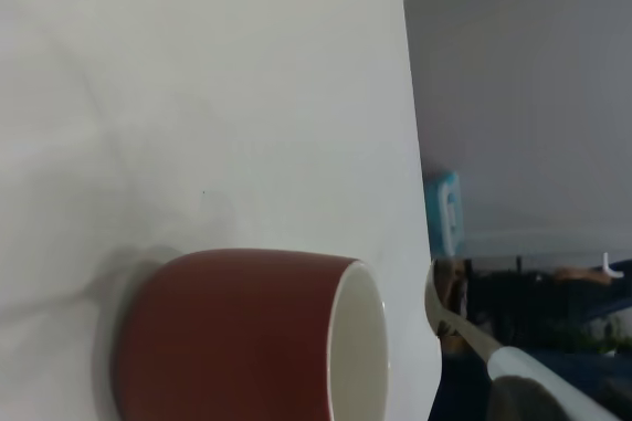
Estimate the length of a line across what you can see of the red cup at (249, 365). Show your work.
Physical span: about 11.1 cm
Endpoints: (114, 365), (388, 365)
Span in pixels = 388 - 114 = 274 px
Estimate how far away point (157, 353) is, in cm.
23.9
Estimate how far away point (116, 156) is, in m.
0.266
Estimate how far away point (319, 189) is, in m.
0.463
